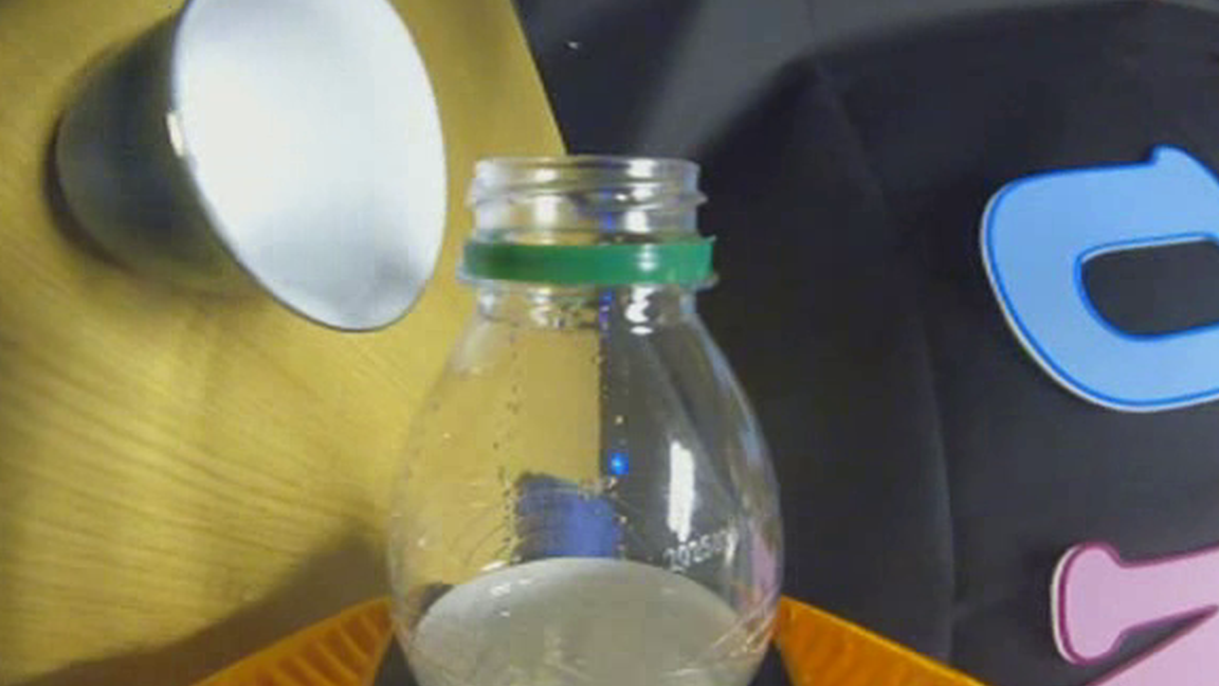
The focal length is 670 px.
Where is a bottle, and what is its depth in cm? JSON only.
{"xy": [583, 513], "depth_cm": 8.8}
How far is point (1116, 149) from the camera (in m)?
0.41
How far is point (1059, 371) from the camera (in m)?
0.43
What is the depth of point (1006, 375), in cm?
45.4
